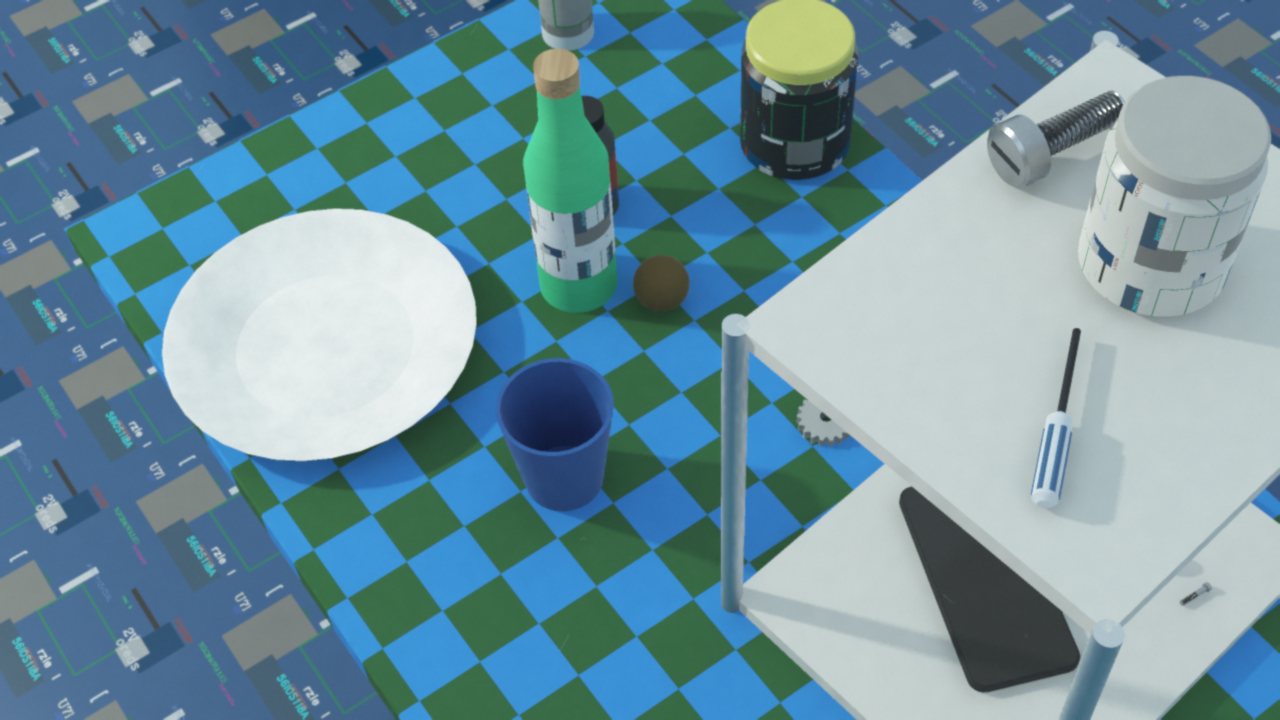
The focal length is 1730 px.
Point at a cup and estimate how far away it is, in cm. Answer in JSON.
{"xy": [557, 423], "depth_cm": 122.4}
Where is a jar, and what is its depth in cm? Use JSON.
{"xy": [797, 89], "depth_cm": 130.1}
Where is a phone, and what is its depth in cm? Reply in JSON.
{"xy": [987, 605], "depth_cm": 113.6}
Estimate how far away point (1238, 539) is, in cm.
116.8
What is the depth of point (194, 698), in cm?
185.5
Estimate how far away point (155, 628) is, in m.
1.906
